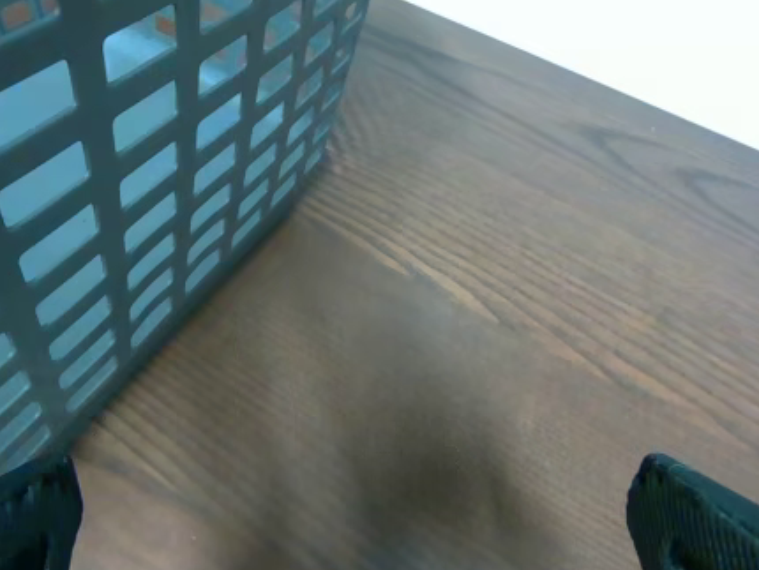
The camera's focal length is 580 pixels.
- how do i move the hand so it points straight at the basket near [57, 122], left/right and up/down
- Left by 0.067 m; up by 0.048 m.
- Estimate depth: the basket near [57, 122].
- 0.132 m.
